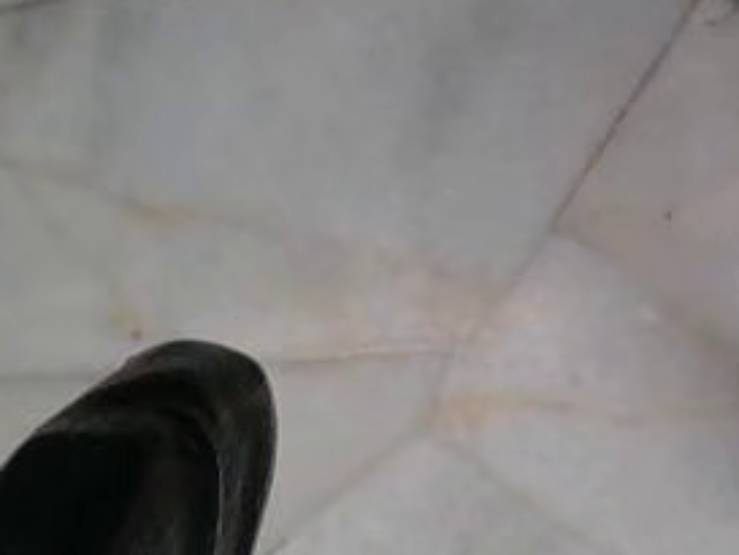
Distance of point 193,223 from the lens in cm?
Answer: 71.7 cm
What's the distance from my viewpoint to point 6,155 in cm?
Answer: 75.5 cm
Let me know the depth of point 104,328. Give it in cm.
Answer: 73.7 cm
